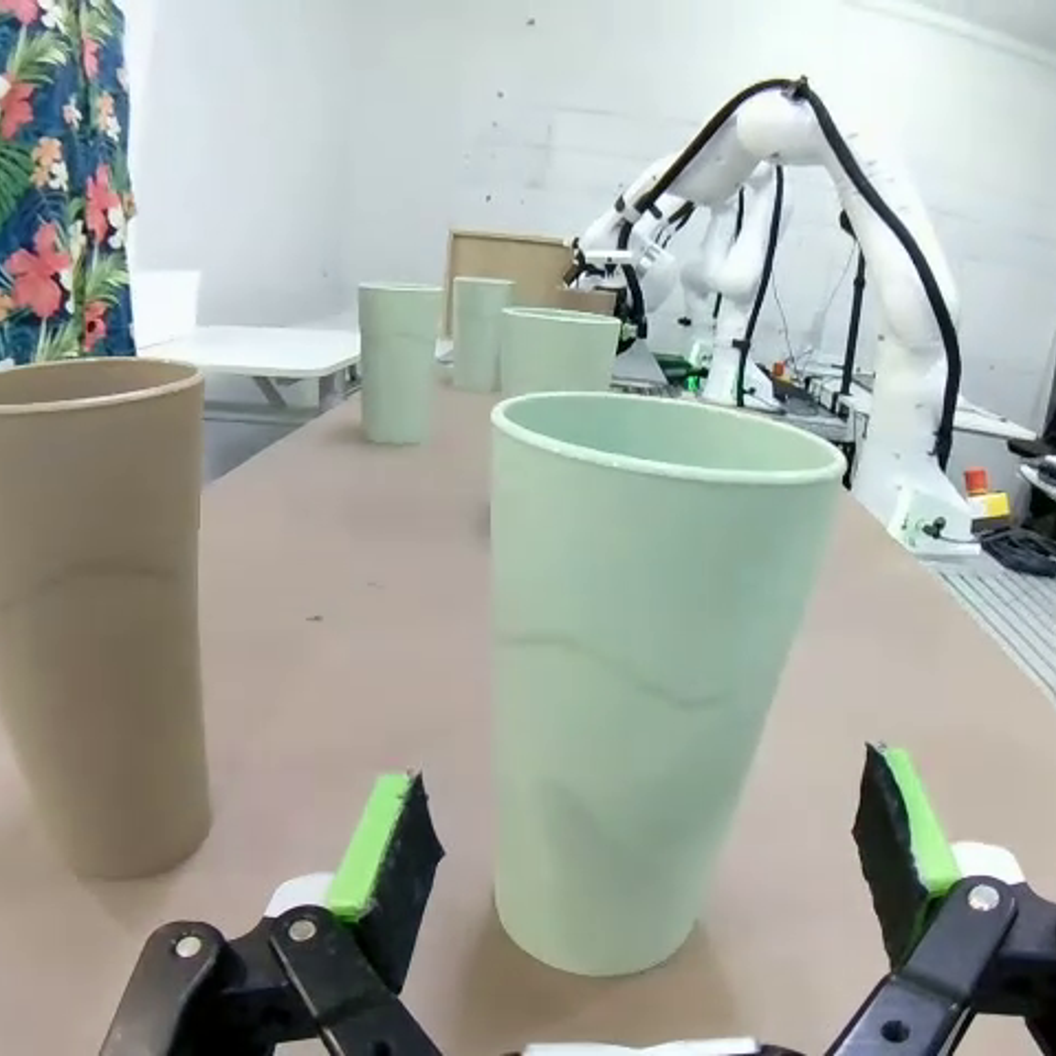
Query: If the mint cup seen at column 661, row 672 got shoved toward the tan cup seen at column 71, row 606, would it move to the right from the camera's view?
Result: no
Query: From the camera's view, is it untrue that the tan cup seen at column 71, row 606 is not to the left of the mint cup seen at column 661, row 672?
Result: yes
